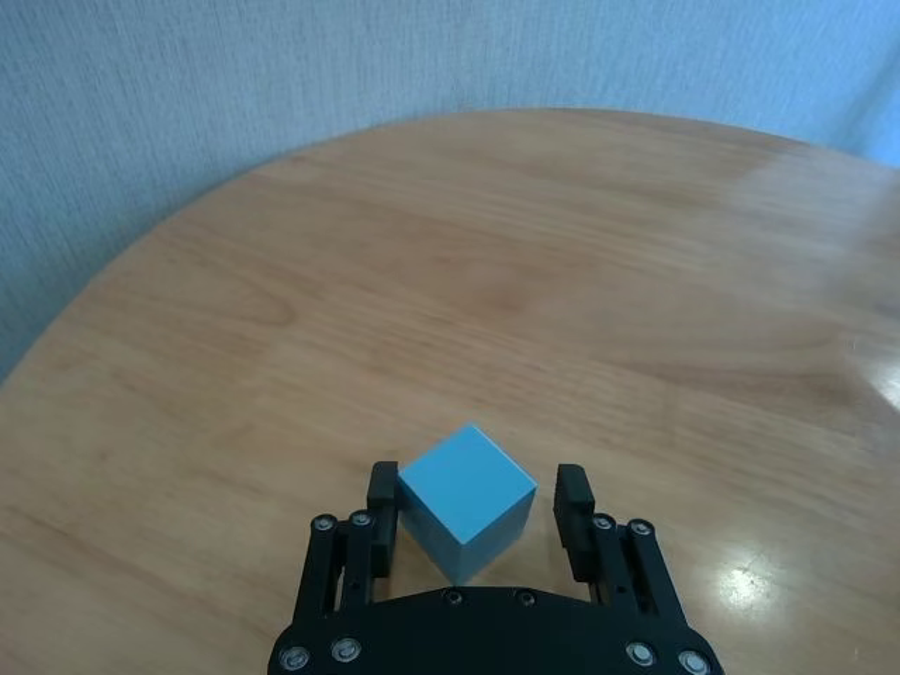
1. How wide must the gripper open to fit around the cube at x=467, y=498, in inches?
Around 1.6 inches.
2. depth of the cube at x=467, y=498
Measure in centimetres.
Around 15.9 centimetres.
